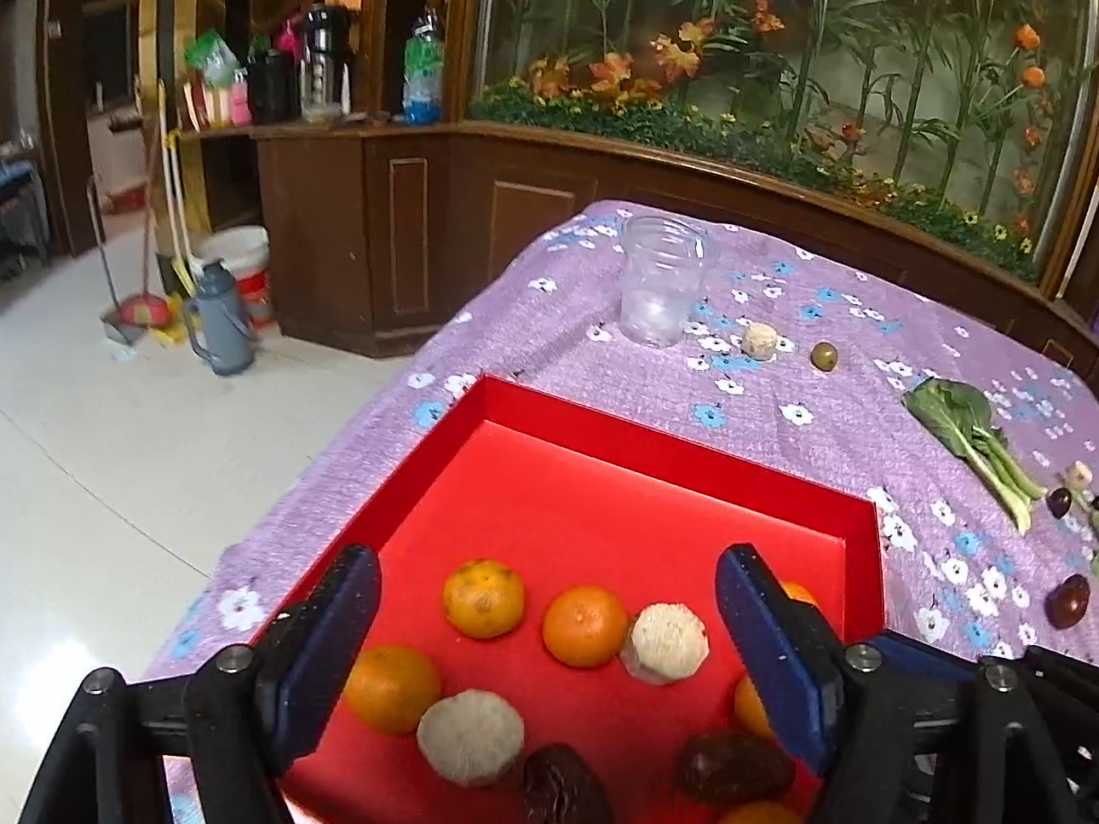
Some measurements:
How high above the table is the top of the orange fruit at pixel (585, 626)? 2.3 cm
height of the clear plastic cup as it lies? 7.9 cm
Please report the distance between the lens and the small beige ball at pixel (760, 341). 39.6 cm
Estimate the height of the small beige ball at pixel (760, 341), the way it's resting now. 1.7 cm
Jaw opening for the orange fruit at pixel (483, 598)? 3.2 cm
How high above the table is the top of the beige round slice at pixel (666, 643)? 2.2 cm
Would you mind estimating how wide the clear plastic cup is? 6.0 cm
